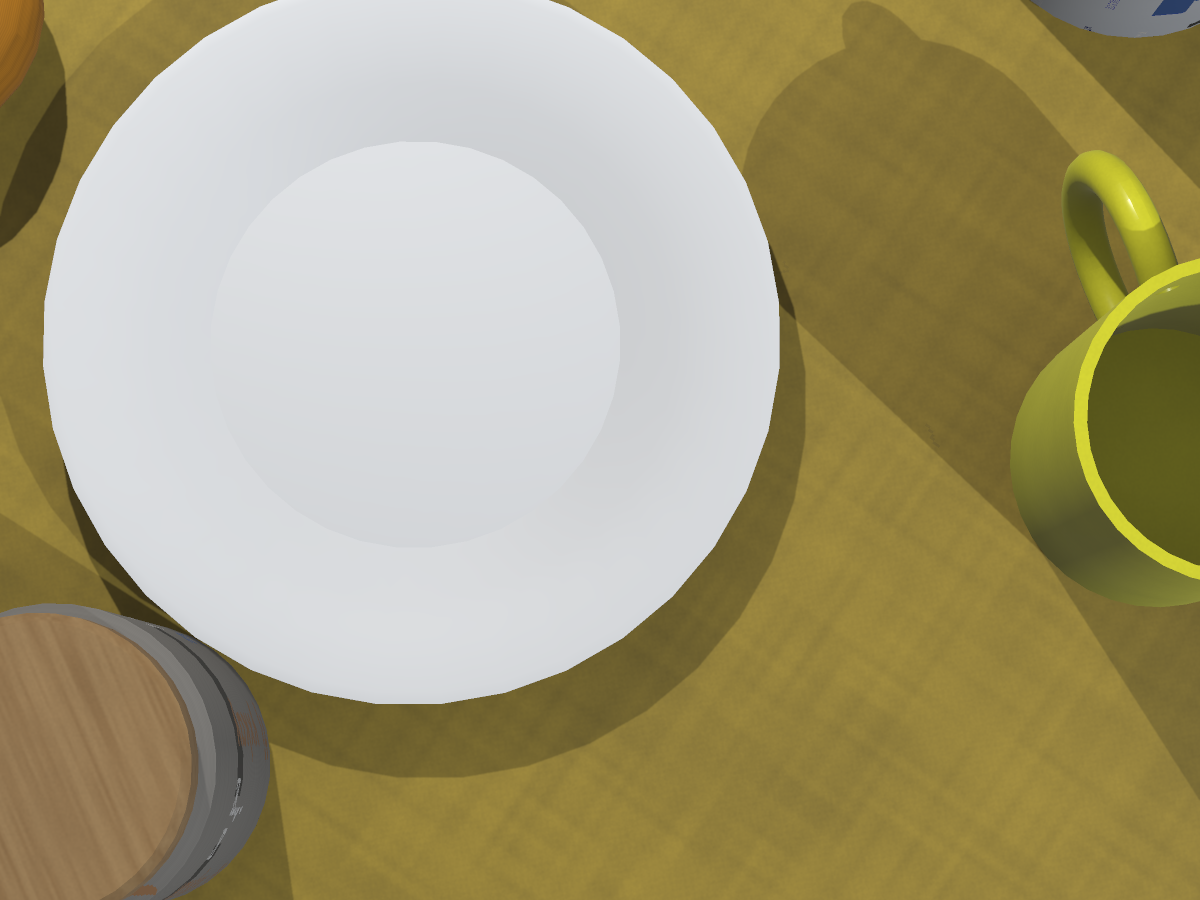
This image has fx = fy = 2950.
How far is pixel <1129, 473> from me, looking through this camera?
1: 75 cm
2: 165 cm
1
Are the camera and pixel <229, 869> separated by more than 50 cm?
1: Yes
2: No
1
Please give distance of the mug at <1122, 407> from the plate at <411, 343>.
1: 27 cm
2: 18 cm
2
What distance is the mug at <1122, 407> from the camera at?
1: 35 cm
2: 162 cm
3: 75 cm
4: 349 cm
3
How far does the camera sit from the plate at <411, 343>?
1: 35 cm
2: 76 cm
2
